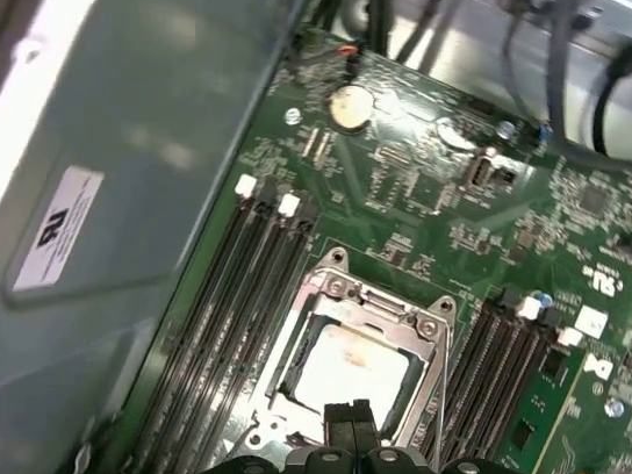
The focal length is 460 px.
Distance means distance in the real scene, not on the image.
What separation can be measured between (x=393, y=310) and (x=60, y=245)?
142 mm

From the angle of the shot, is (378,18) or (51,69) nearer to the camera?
(51,69)

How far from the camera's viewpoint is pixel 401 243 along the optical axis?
0.217 metres

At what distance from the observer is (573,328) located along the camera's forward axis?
0.703 ft

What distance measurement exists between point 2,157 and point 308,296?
0.157 meters

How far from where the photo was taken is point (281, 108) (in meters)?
0.219

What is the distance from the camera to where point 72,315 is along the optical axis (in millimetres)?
133

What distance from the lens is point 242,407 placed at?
215 mm

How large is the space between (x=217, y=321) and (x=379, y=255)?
0.081 meters

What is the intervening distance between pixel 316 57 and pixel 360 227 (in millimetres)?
83

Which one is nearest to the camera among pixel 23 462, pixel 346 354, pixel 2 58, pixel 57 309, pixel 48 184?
pixel 2 58

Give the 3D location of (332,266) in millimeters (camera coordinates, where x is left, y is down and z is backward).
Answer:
(-8, 14, -215)

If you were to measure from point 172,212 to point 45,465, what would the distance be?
0.105m

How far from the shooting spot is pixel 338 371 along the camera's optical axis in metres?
0.207

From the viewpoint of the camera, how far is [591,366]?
21.4 centimetres

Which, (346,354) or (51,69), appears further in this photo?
(346,354)

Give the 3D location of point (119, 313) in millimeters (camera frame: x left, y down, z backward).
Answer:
(72, 28, -168)

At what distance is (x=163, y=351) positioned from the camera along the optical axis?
0.216 m

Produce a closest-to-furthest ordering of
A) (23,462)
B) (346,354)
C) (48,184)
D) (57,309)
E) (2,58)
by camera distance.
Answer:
(2,58) < (48,184) < (57,309) < (23,462) < (346,354)

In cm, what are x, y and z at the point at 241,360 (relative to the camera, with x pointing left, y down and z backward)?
(3.5, 5.7, -21.4)

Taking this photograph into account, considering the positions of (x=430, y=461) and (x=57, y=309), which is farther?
(x=430, y=461)

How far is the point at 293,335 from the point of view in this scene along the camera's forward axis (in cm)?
21.4

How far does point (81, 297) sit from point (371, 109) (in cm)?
14.4
